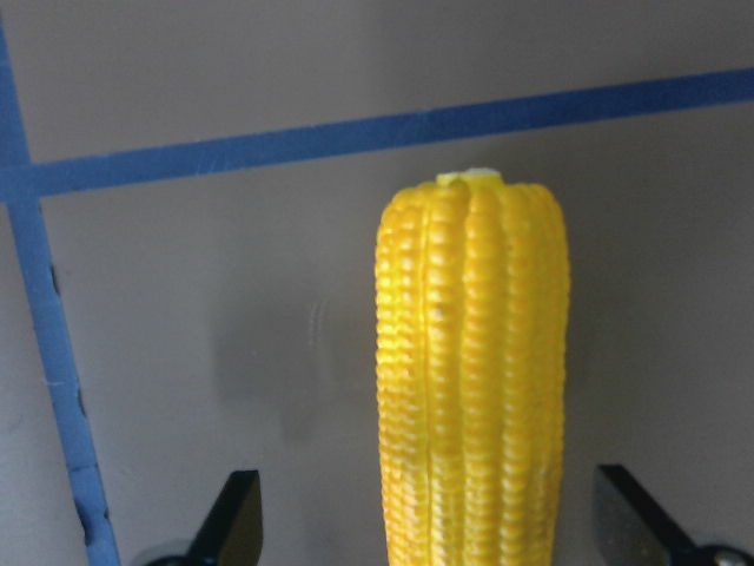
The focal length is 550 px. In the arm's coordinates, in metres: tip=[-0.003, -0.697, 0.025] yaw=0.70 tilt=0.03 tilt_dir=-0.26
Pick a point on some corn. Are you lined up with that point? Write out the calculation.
Corn: at (473, 258)
Spot straight below the gripper: (422, 480)
Offset right in the image ≈ 0.008 m
Offset up in the image ≈ 0.068 m
Image right, in the arm's axes = (cos(yaw), sin(yaw)) = (cos(0.70), sin(0.70)) = (0.765, 0.644)
Image up, in the arm's axes = (-sin(yaw), cos(yaw)) = (-0.644, 0.765)
Move = offset right × image right + offset up × image up = 0.008 × (0.765, 0.644) + 0.068 × (-0.644, 0.765) = (-0.038, 0.057) m
Target = tip + move = (-0.003, -0.697) + (-0.038, 0.057) = (-0.041, -0.640) m
Distance to move = √((-0.038)² + 0.057²) = 0.069 m
Lined up (within 0.02 m)? 0.069 ≥ 0.02, so no
